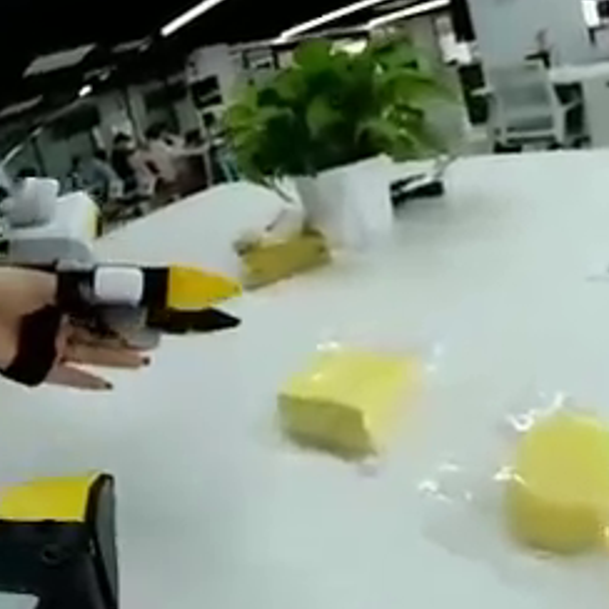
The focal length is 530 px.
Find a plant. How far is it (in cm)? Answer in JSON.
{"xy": [338, 108], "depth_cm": 74.8}
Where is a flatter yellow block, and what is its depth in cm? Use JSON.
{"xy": [570, 455], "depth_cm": 25.6}
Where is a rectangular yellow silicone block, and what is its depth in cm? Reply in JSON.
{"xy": [343, 405], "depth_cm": 36.0}
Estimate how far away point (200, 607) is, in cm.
24.8
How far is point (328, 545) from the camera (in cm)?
28.4
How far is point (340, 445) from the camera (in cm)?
37.7
